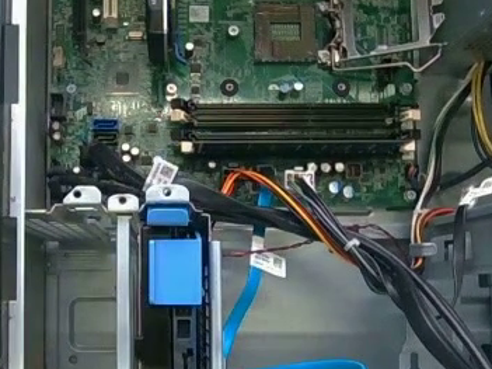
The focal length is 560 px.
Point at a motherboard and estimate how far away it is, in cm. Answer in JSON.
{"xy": [202, 55], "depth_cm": 37.5}
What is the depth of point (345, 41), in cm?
37.1
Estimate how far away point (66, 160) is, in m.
0.368
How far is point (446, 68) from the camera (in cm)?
37.4
